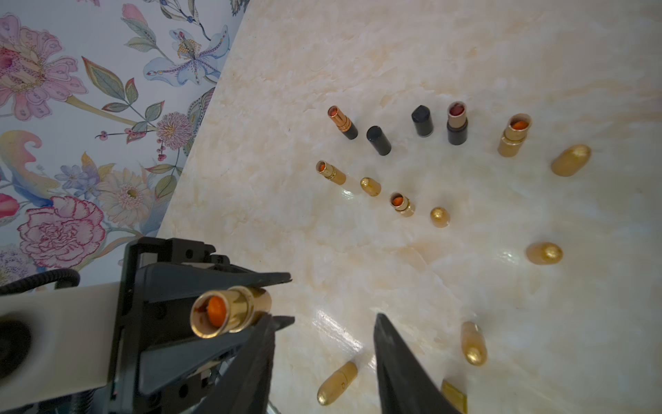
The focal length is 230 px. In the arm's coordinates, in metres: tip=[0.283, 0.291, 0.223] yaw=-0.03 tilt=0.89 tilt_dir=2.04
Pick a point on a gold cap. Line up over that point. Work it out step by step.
Gold cap: at (371, 186)
Going straight down, the gripper lands at: (414, 294)
Error right in the picture ≈ -0.036 m
Error up in the picture ≈ 0.121 m
Picture right, in the arm's axes = (cos(yaw), sin(yaw)) = (cos(-0.03), sin(-0.03)) = (1.000, -0.030)
Picture up, in the arm's axes = (-sin(yaw), cos(yaw)) = (0.030, 1.000)
Move = error right · picture right + error up · picture up = -0.036 · (1.000, -0.030) + 0.121 · (0.030, 1.000) = (-0.032, 0.122) m
New position = tip + move = (0.283, 0.291) + (-0.032, 0.122) = (0.251, 0.413) m
Length of the move = √((-0.032)² + 0.122²) = 0.126 m
Lined up before the move (within 0.02 m)? 0.126 ≥ 0.02, so no
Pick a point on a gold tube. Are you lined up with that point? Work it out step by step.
Gold tube: at (573, 158)
Going straight down, the gripper lands at: (414, 294)
Error right in the picture ≈ 0.150 m
Error up in the picture ≈ 0.114 m
Picture right, in the arm's axes = (cos(yaw), sin(yaw)) = (cos(-0.03), sin(-0.03)) = (1.000, -0.030)
Picture up, in the arm's axes = (-sin(yaw), cos(yaw)) = (0.030, 1.000)
Move = error right · picture right + error up · picture up = 0.150 · (1.000, -0.030) + 0.114 · (0.030, 1.000) = (0.153, 0.110) m
New position = tip + move = (0.283, 0.291) + (0.153, 0.110) = (0.436, 0.401) m
Length of the move = √(0.153² + 0.110²) = 0.188 m
Lined up (within 0.02 m)? 0.188 ≥ 0.02, so no
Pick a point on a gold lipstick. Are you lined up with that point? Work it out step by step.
Gold lipstick: at (325, 168)
Going straight down, the gripper lands at: (414, 294)
Error right in the picture ≈ -0.090 m
Error up in the picture ≈ 0.145 m
Picture right, in the arm's axes = (cos(yaw), sin(yaw)) = (cos(-0.03), sin(-0.03)) = (1.000, -0.030)
Picture up, in the arm's axes = (-sin(yaw), cos(yaw)) = (0.030, 1.000)
Move = error right · picture right + error up · picture up = -0.090 · (1.000, -0.030) + 0.145 · (0.030, 1.000) = (-0.086, 0.148) m
New position = tip + move = (0.283, 0.291) + (-0.086, 0.148) = (0.197, 0.439) m
Length of the move = √((-0.086)² + 0.148²) = 0.171 m
Lined up (within 0.02 m)? 0.171 ≥ 0.02, so no
